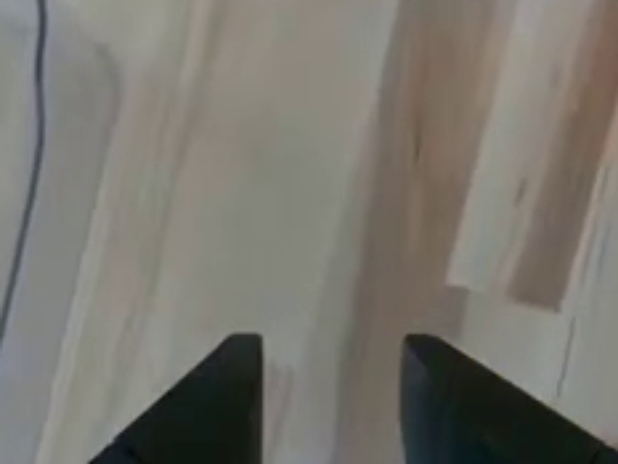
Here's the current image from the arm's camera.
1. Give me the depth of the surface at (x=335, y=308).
34 cm.
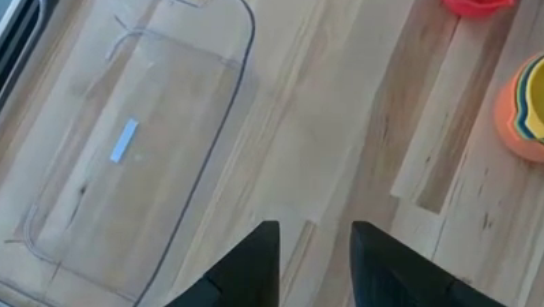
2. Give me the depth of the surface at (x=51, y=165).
41 cm.
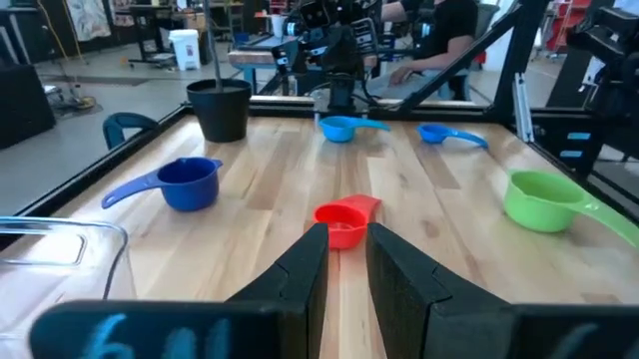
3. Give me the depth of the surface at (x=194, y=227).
39 cm.
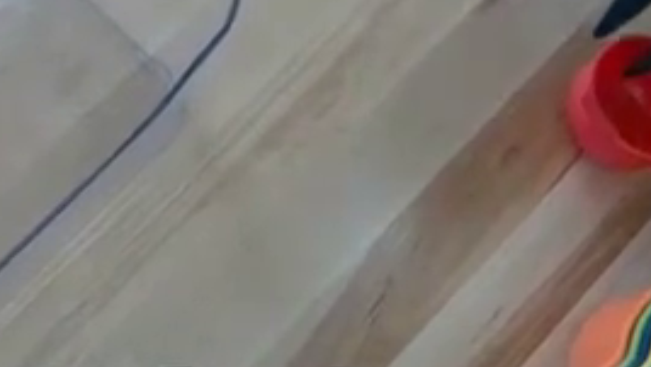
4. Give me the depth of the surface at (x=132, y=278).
34 cm.
